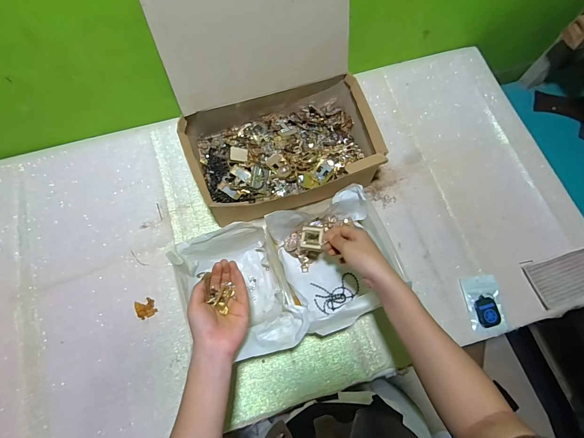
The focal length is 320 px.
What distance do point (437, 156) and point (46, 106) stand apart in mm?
753

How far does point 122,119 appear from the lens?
66.1cm

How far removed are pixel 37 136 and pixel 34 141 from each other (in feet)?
0.061

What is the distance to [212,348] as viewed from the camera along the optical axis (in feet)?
1.299

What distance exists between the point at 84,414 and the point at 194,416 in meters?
0.283

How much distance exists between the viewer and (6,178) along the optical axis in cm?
62.2

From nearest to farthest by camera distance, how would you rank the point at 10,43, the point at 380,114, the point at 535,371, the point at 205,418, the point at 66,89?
the point at 205,418 < the point at 10,43 < the point at 66,89 < the point at 380,114 < the point at 535,371

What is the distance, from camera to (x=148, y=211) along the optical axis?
0.623 meters

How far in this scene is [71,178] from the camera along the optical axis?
2.094ft

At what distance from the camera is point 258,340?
469 mm

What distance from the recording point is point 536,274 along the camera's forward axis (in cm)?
58.7

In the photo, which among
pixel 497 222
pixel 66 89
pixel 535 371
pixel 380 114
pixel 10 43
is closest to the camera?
pixel 10 43

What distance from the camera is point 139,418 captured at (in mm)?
518

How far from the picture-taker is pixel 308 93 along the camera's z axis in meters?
0.631

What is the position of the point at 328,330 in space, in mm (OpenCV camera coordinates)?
(55, 170, 491)

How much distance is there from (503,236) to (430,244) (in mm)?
143

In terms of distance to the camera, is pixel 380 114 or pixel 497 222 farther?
pixel 380 114

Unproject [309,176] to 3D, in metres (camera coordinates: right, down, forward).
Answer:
(0.033, -0.080, 0.607)

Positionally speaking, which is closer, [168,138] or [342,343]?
[342,343]

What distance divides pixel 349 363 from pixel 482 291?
0.273 meters

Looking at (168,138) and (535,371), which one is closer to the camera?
(168,138)

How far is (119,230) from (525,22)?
1024mm

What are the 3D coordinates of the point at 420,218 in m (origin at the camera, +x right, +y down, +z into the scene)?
(0.252, 0.000, 0.631)
